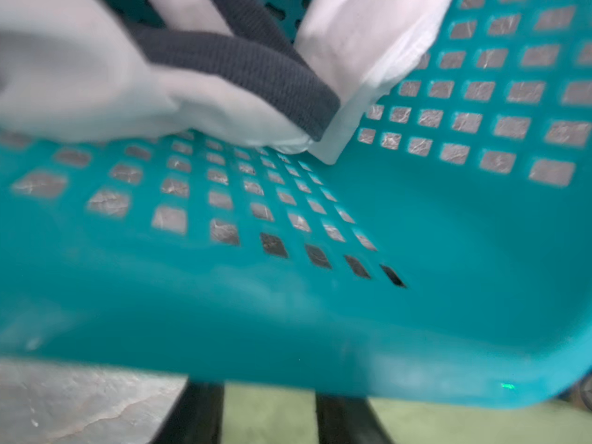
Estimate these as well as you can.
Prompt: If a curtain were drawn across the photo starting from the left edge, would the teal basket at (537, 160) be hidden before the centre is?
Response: no

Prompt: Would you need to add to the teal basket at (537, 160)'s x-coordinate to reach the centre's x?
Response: no

